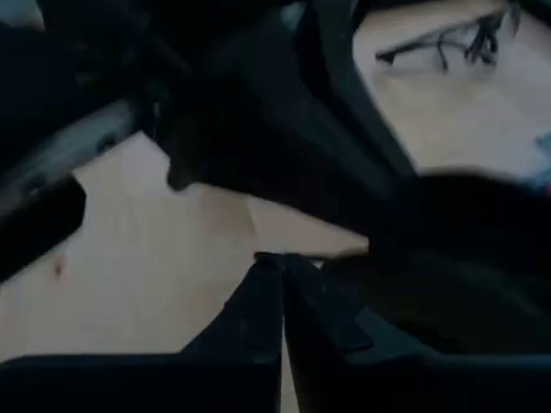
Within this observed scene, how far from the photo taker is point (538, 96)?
355 mm

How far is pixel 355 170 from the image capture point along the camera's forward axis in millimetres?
111

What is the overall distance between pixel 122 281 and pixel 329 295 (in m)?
0.21

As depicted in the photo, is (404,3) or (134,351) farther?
(404,3)

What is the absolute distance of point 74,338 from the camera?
0.748 feet

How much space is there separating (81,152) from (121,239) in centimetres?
19.6

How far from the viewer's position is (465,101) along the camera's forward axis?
1.163 ft

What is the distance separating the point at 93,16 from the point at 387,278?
0.385 ft

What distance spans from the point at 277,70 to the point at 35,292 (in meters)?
0.23

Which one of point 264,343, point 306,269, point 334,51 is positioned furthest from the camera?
point 334,51

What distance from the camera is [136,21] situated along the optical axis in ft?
0.34

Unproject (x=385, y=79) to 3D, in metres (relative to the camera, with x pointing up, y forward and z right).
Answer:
(0.118, 0.380, 0.101)

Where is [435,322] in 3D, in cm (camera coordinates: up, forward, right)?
(-3.3, 11.7, 4.5)

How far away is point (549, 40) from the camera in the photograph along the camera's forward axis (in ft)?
1.34

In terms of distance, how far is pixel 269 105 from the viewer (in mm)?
102

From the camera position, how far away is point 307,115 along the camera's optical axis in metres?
0.11

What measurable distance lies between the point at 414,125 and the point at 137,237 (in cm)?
23.7

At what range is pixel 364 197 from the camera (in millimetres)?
114

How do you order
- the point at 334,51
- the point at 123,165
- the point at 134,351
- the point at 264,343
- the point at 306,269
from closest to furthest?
the point at 264,343 → the point at 306,269 → the point at 334,51 → the point at 134,351 → the point at 123,165

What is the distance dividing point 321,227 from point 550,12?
0.35 meters

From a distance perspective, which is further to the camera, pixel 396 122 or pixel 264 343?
pixel 396 122

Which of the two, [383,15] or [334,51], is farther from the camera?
[383,15]

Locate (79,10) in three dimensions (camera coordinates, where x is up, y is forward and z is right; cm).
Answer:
(5.9, 11.4, -5.9)
